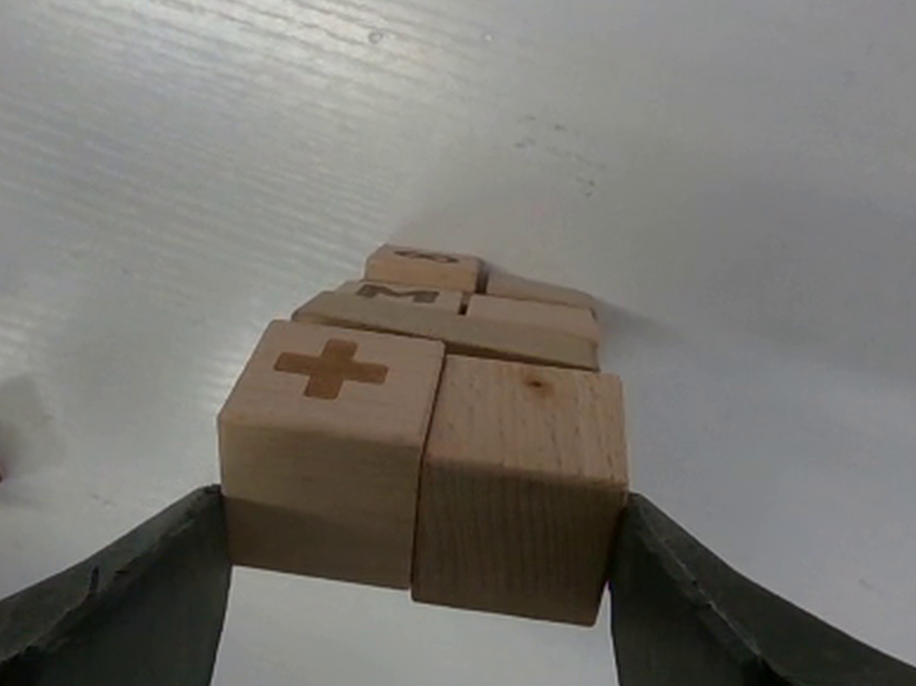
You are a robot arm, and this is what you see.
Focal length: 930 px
Is the cross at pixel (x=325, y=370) positioned nearer to the camera than the tan wood cube at pixel (x=393, y=264), or farther away from it? Answer with closer or farther.
closer
The location of the block at pixel (x=325, y=417): how do I move the tan wood cube at pixel (x=393, y=264) there, using the camera's left/right, up/down and forward/back? I need it in millimetres. No need to be exact.
3 millimeters to the left; 38 millimeters down; 112 millimeters back
left or right: gripper position relative to the cross in the image?
right
